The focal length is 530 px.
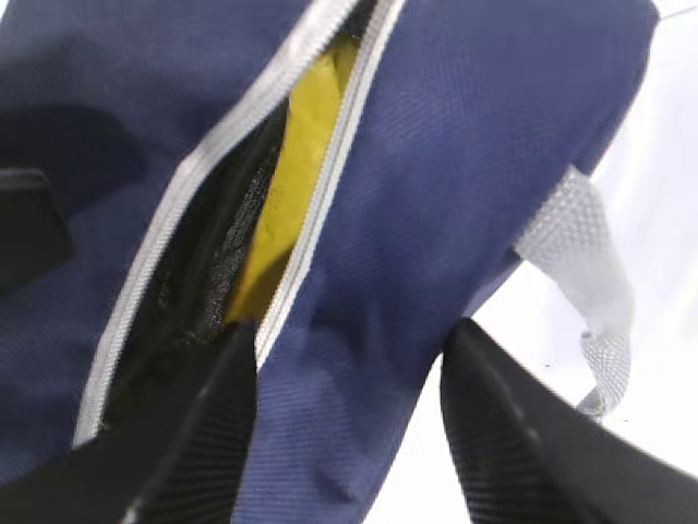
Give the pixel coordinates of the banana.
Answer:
(292,164)

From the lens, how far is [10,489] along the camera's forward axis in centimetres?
6.2

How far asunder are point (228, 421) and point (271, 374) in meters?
0.032

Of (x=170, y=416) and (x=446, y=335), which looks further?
(x=446, y=335)

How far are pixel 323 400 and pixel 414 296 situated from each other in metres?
0.035

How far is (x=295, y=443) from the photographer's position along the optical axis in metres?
0.128

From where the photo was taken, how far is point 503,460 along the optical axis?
0.267 feet

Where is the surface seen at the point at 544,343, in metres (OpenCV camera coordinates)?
(0.112, 0.058, 0.310)

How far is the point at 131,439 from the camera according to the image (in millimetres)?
74

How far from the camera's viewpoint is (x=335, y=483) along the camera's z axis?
0.424 feet

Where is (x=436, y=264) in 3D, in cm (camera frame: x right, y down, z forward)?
(1.8, 0.5, 11.5)

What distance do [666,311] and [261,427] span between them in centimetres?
25.5

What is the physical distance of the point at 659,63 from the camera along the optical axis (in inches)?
11.40

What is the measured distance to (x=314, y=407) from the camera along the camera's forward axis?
0.422 ft

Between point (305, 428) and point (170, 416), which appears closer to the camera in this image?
point (170, 416)

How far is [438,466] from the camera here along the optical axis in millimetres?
326

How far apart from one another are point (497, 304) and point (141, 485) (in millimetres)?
277

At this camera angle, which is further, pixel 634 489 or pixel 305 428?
pixel 305 428
